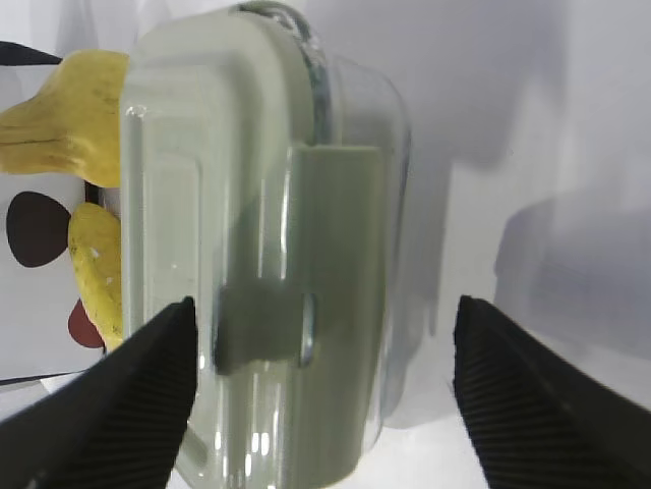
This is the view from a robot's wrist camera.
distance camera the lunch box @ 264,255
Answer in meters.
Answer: 0.11
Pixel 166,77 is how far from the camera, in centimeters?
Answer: 13
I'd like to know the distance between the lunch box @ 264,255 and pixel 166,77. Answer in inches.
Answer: 2
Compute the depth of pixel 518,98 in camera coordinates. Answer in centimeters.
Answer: 13
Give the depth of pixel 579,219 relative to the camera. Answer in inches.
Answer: 5
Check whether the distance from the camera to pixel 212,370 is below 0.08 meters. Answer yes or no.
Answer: no
